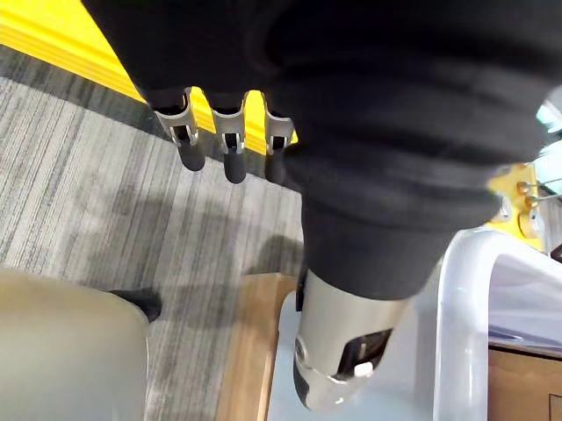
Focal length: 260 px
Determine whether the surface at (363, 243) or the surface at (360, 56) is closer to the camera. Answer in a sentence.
Looking at the surface at (363, 243) and the surface at (360, 56), what sits nearer the lens is the surface at (360, 56).
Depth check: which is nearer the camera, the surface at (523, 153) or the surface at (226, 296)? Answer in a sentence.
When the surface at (523, 153) and the surface at (226, 296) are compared by distance to the camera, the closer is the surface at (523, 153).
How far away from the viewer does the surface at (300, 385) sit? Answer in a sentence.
Measured from the camera, the surface at (300, 385) is 119 millimeters away.
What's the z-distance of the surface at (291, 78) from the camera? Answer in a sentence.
Looking through the camera, the surface at (291, 78) is about 63 millimeters away.
